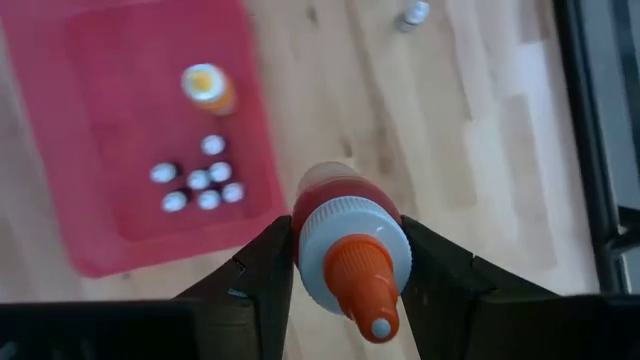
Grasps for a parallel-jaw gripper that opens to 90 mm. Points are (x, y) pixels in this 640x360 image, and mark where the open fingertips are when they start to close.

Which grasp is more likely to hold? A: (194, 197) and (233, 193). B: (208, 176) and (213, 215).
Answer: B

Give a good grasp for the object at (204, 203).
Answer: [[210, 180], [217, 210]]

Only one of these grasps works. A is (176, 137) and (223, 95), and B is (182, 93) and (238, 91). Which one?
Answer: B

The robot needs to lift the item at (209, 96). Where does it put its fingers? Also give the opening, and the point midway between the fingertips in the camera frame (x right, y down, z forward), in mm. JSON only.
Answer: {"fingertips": [[188, 112], [232, 68]], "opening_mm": 51, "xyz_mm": [-89, -74, 266]}

